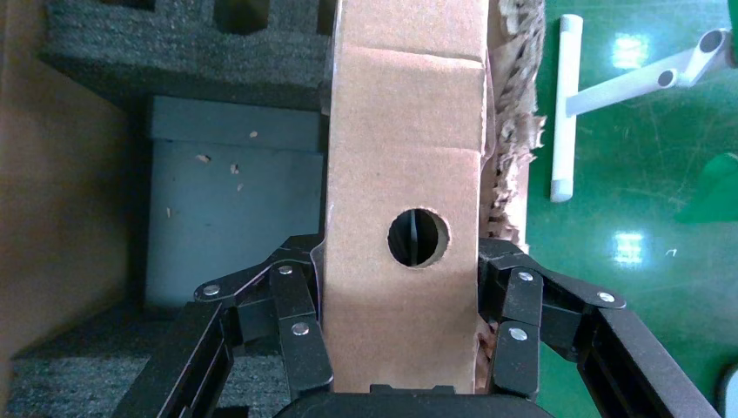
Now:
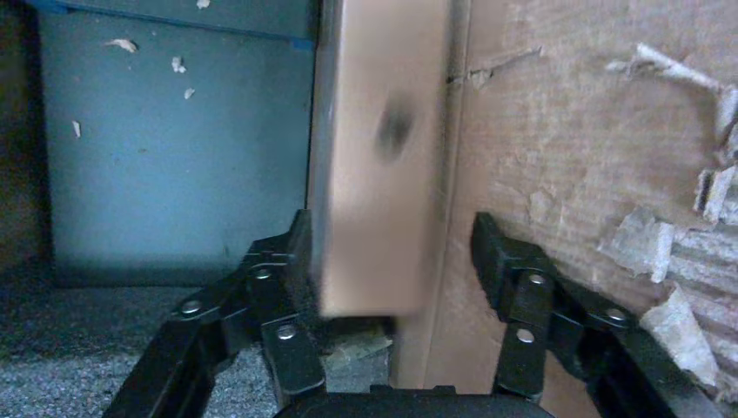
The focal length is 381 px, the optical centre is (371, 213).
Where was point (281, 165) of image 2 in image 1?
[300, 232]
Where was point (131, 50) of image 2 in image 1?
[206, 161]
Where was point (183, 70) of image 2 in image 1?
[237, 172]
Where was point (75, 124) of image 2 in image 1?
[167, 209]
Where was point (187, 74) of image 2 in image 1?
[240, 174]
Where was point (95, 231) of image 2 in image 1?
[173, 280]
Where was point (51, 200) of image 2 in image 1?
[148, 259]
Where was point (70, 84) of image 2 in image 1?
[167, 184]
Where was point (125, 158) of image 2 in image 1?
[197, 230]
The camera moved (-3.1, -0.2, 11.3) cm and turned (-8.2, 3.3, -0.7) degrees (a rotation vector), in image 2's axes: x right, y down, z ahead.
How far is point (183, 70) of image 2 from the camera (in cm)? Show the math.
Match in image 1: (237, 172)
Lens distortion: small
Corrected for the turn = (237, 172) rotated by (8.2, -3.3, 0.7) degrees = (209, 112)
Parallax in y = 112 - 70 = 42 px
Pixels from centre = 112 - 213 = -101 px
Depth = (focal length · move down - pixels from centre · move ahead) / parallax = (381 · (-0.2) - (-101) · 11.3) / 42 = (-76.2 - (-1141.3)) / 42 = 1065.1 / 42 = 25.4 cm
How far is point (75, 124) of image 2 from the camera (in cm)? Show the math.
Match in image 1: (167, 209)
Lens distortion: small
Corrected for the turn = (167, 209) rotated by (8.2, -3.3, 0.7) degrees = (135, 150)
Parallax in x = 135 - 75 = 60 px
Pixels from centre = 135 - 371 = -236 px
Depth = (focal length · move right - pixels from centre · move ahead) / parallax = (381 · (-3.1) - (-236) · 11.3) / 60 = (-1181.1 - (-2666.8)) / 60 = 1485.7 / 60 = 24.8 cm
